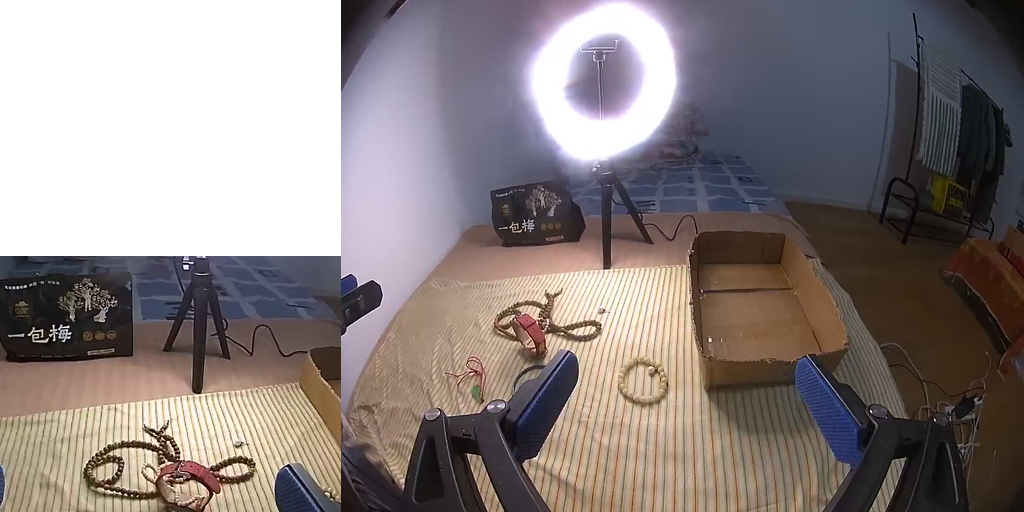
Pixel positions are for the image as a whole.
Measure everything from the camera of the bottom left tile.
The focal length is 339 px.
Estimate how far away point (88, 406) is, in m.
0.48
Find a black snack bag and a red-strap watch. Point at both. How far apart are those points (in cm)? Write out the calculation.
Black snack bag: pixel (63, 316), depth ≈ 56.0 cm
Red-strap watch: pixel (195, 472), depth ≈ 30.7 cm
Difference in the image plane ≈ 25.8 cm
Depth difference = 56.0 - 30.7 = 25.3 cm
Distance = √(difference in the image plane² + depth difference²) = √(25.8² + 25.3²) = 36.1 cm
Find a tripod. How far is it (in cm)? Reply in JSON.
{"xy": [200, 297], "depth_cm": 49.4}
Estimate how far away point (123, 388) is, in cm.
52.2
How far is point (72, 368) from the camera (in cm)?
57.0
